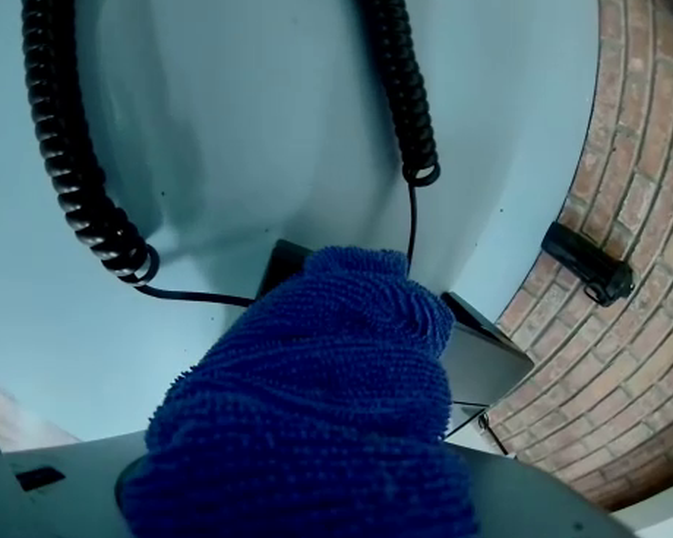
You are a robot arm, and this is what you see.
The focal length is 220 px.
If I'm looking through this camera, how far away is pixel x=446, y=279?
Around 20.4cm
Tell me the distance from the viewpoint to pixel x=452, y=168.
Around 12.7cm
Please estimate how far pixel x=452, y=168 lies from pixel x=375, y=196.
Around 6.2cm
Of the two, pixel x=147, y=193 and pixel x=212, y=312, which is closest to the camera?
Pixel x=147, y=193
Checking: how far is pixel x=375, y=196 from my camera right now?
Around 10.5cm
